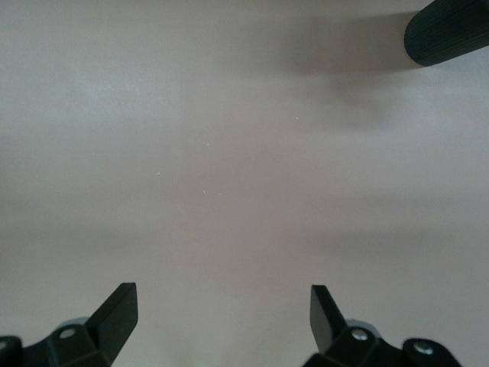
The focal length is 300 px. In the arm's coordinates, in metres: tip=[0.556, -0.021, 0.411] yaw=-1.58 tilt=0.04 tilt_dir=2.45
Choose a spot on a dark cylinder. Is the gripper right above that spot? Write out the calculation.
Dark cylinder: pixel (451, 28)
Going straight down, the gripper lands at: (244, 183)
Offset right in the picture ~ 0.280 m
Offset up in the picture ~ 0.226 m
Picture right, in the arm's axes = (cos(yaw), sin(yaw)) = (cos(-1.58), sin(-1.58)) = (-0.009, -1.000)
Picture up, in the arm's axes = (-sin(yaw), cos(yaw)) = (1.000, -0.009)
Move = offset right * picture right + offset up * picture up = 0.280 * (-0.009, -1.000) + 0.226 * (1.000, -0.009) = (0.223, -0.282) m
New position = tip + move = (0.556, -0.021) + (0.223, -0.282) = (0.779, -0.303) m
Distance to move = sqrt(0.223**2 + (-0.282)**2) = 0.360 m
Lined up (within 0.02 m)? 0.360 >= 0.02, so no
